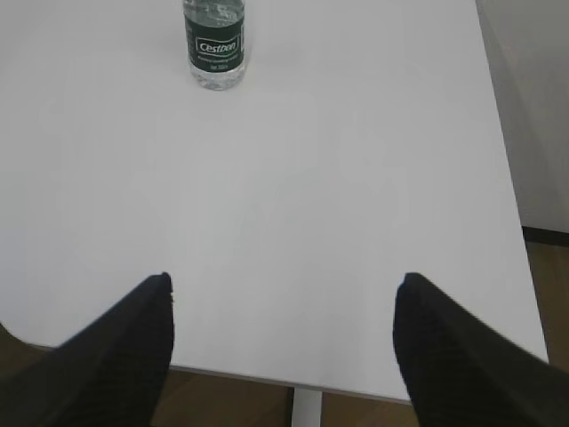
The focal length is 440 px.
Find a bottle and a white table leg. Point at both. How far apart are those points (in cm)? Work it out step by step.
Bottle: at (214, 43), depth ≈ 44.0 cm
White table leg: at (307, 410), depth ≈ 95.2 cm
Offset in the image plane ≈ 62.6 cm
Depth offset = 95.2 - 44.0 = 51.2 cm
Distance = √(offset in the image plane² + depth offset²) = √(62.6² + 51.2²) = 80.9 cm
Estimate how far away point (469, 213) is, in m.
0.417
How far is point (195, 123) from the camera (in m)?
0.470
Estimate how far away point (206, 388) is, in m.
0.993
